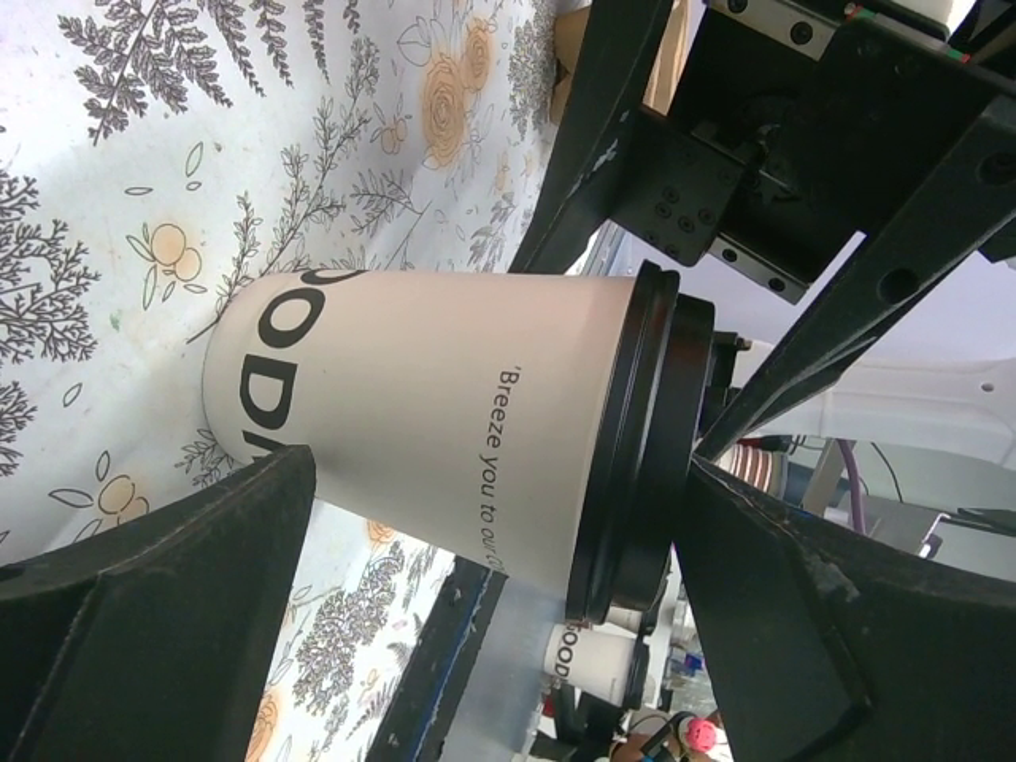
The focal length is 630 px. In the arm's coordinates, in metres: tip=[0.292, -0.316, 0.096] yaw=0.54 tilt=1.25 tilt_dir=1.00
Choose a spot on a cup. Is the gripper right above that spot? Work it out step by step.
Cup: at (499, 416)
Going straight down, the gripper lands at: (223, 406)
Offset right in the image ≈ -0.014 m, ignoring height (the point only appears right of the landing spot because of the viewpoint)
Offset up in the image ≈ 0.021 m
Image right, in the arm's axes = (cos(yaw), sin(yaw)) = (cos(0.54), sin(0.54)) = (0.858, 0.514)
Image up, in the arm's axes = (-sin(yaw), cos(yaw)) = (-0.514, 0.858)
Move = offset right × image right + offset up × image up = -0.014 × (0.858, 0.514) + 0.021 × (-0.514, 0.858) = (-0.023, 0.011) m
New position = tip + move = (0.292, -0.316) + (-0.023, 0.011) = (0.269, -0.305) m
Distance to move = √((-0.023)² + 0.011²) = 0.025 m
Lined up (within 0.02 m)? 0.025 ≥ 0.02, so no
